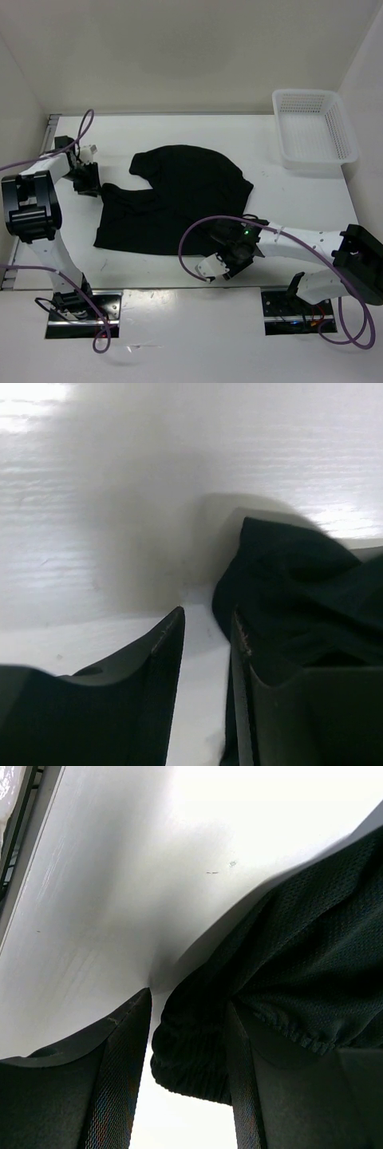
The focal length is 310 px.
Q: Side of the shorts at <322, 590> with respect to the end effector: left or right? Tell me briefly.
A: Should be right.
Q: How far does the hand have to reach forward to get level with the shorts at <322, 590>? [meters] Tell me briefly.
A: 0.017 meters ahead.
